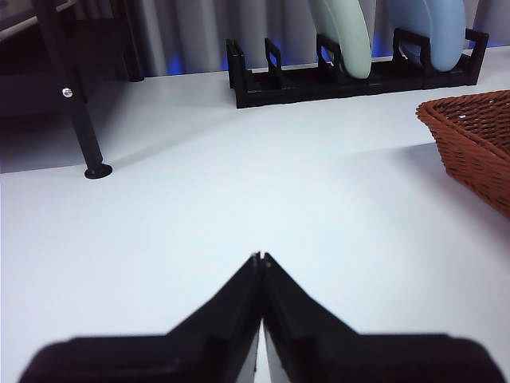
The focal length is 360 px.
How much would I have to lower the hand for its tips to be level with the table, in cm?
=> 10.6 centimeters
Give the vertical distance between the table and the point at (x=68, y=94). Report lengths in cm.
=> 9.5 centimeters
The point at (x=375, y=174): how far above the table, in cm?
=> 0.0 centimeters
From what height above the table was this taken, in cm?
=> 20.2 centimeters
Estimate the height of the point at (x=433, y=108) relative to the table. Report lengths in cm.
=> 6.5 centimeters
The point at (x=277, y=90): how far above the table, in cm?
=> 2.0 centimeters
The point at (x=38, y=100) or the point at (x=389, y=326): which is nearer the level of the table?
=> The point at (x=389, y=326)
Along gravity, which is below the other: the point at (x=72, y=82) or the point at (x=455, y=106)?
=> The point at (x=455, y=106)
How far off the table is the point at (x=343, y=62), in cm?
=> 5.2 centimeters
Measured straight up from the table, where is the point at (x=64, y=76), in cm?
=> 11.2 centimeters
